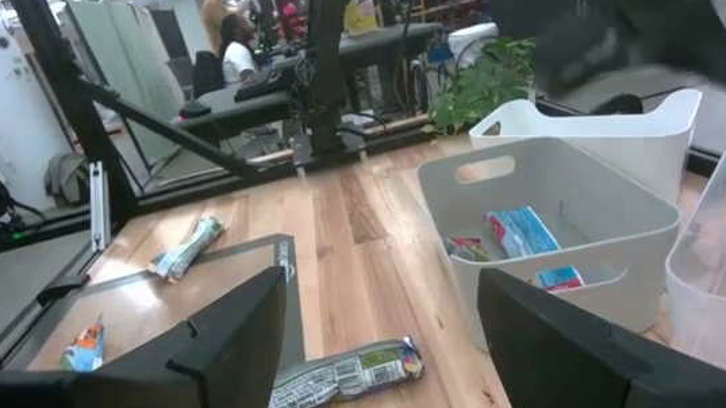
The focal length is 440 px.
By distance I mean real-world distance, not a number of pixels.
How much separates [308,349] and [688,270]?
263mm

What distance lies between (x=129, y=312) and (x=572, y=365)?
48.8cm

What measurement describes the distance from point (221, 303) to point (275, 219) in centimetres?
53.3

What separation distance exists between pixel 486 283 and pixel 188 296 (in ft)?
1.39

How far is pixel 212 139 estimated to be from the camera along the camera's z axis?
121.7 cm

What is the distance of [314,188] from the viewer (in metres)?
0.69

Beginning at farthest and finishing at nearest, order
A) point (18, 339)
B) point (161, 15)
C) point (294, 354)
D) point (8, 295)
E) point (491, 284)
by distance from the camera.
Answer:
point (161, 15) → point (8, 295) → point (18, 339) → point (294, 354) → point (491, 284)

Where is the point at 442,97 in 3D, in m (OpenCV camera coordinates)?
(0.124, -0.166, 0.697)

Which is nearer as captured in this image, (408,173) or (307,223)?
(307,223)

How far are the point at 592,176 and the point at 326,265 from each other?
0.26 m

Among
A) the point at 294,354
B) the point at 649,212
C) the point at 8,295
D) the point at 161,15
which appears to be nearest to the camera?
the point at 649,212

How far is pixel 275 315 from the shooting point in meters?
0.09

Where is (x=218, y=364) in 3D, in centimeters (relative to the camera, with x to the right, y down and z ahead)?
(-2.1, 2.3, 6.2)

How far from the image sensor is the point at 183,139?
714 millimetres

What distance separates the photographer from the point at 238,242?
561 mm

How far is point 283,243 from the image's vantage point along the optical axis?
0.53m

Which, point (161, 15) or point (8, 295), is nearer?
point (8, 295)

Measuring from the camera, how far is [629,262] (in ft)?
0.88

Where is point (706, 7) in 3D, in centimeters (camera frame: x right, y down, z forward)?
(18.2, -10.4, 24.1)

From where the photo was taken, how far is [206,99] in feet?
4.70

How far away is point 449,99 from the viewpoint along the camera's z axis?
26.97 inches

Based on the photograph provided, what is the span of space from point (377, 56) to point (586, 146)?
40.14 inches
